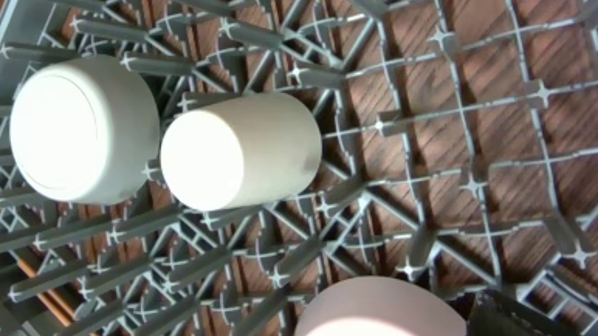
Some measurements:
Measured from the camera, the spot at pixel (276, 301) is 37.7 centimeters away.
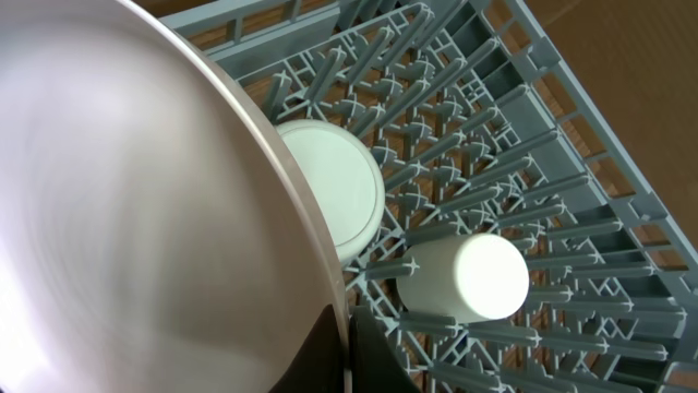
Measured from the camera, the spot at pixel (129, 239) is 11.5 centimeters away.
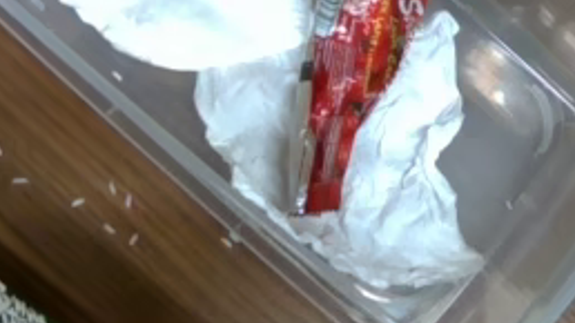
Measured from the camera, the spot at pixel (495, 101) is 39.2 centimeters away.
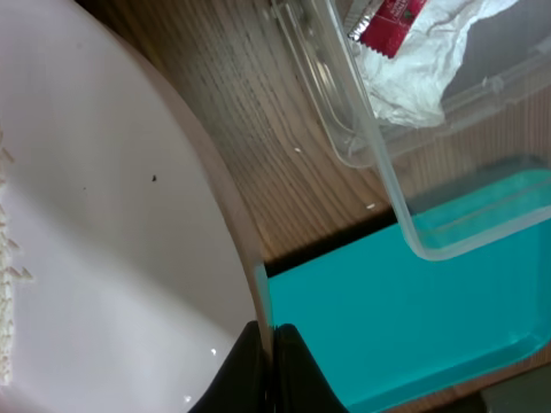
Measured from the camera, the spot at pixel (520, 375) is 51.8 centimeters away.
